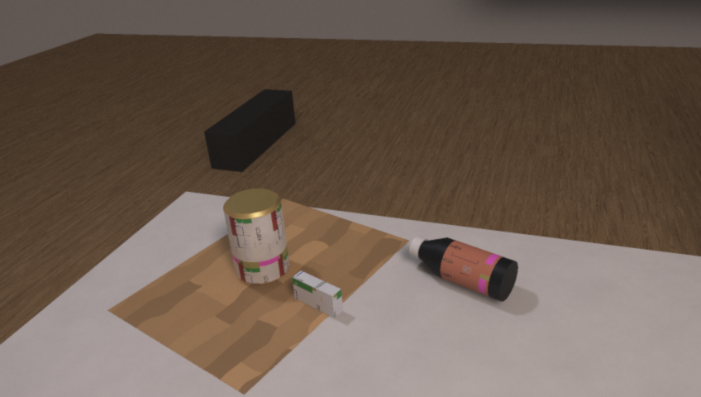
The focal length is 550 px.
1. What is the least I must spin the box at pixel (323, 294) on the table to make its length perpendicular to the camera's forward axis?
38 degrees.
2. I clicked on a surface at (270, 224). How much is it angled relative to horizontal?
90 degrees.
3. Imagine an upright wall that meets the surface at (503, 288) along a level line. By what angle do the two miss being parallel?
1 degree.
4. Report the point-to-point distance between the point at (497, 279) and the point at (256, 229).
298mm.
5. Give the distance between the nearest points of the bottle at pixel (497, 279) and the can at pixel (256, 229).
164mm.
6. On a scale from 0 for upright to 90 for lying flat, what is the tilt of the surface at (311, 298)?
0 degrees.
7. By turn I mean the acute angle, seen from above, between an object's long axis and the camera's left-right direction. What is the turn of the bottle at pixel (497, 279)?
39 degrees.
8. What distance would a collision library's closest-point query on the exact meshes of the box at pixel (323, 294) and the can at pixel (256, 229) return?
42mm.
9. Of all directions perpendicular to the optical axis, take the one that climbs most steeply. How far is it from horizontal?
61 degrees.
